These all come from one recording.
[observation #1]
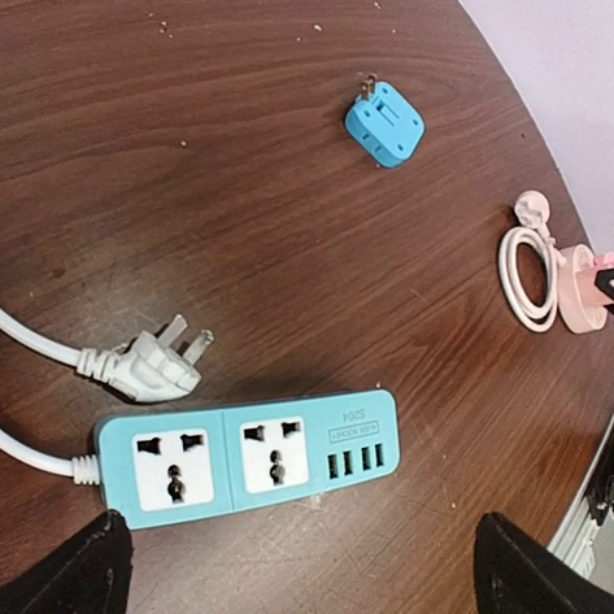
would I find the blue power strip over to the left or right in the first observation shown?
left
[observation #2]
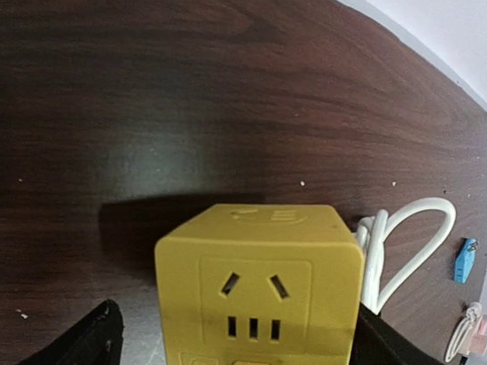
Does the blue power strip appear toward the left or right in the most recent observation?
right
